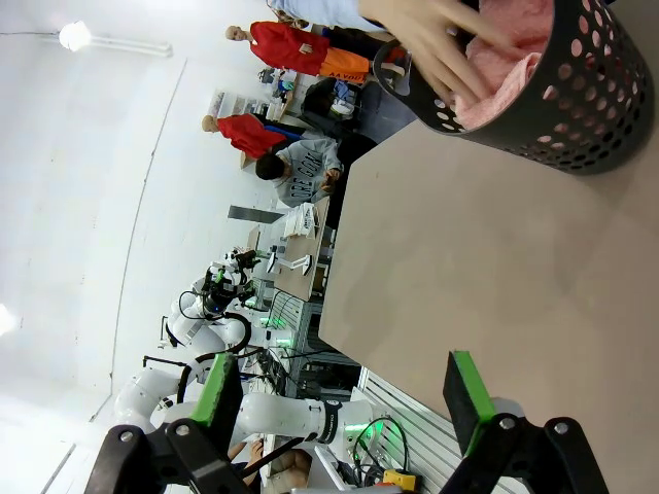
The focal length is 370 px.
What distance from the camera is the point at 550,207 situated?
42.0cm

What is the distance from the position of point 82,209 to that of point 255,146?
2493 mm

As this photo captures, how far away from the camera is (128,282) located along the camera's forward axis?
162.20 inches

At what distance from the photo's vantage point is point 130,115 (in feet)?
13.228

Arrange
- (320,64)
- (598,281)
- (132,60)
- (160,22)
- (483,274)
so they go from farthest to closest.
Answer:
(132,60) → (160,22) → (320,64) → (483,274) → (598,281)

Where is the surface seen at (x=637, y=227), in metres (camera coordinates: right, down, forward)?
(0.316, -0.027, 0.291)

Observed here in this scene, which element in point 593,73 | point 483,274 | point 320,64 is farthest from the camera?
point 320,64

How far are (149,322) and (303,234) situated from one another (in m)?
3.023

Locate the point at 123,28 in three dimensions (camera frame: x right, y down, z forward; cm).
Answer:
(-264.5, -287.1, 359.0)

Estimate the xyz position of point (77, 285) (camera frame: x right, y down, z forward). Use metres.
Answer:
(-3.147, 0.393, 3.878)

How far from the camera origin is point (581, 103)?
0.245 m

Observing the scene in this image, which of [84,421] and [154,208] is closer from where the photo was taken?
[84,421]

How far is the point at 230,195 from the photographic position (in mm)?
4541

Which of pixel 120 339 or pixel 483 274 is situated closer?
pixel 483 274

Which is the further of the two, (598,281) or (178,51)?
(178,51)

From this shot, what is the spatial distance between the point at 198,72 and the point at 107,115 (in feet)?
4.333

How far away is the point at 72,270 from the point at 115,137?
5.724 ft

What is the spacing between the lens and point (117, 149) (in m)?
4.001

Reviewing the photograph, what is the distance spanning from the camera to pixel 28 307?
3610mm

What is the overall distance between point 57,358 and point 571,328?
5.265 meters

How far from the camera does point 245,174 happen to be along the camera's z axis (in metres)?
4.597

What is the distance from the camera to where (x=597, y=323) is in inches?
12.65

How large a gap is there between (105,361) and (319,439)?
425.4 cm
